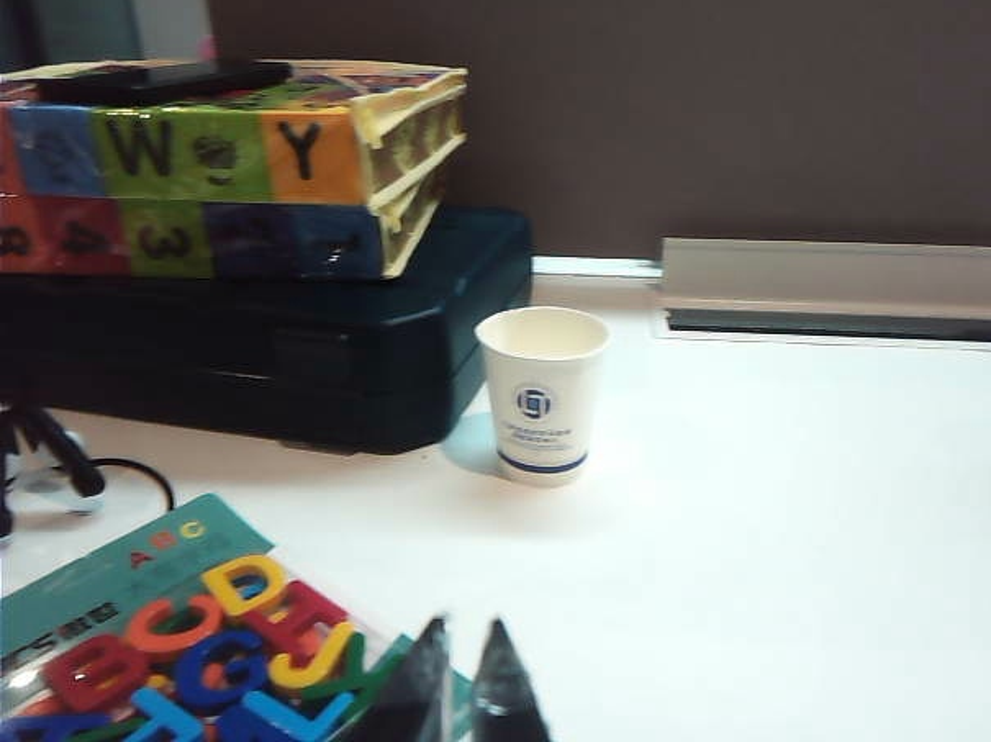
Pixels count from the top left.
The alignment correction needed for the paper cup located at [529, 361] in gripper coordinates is 0.002 metres to the right and 0.109 metres down.
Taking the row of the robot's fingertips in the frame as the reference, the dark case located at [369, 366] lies above it.
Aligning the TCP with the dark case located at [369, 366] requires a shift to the left.
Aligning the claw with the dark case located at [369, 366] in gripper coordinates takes 0.090 metres to the left and 0.133 metres down.
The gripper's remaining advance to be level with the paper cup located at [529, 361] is 0.264 metres.
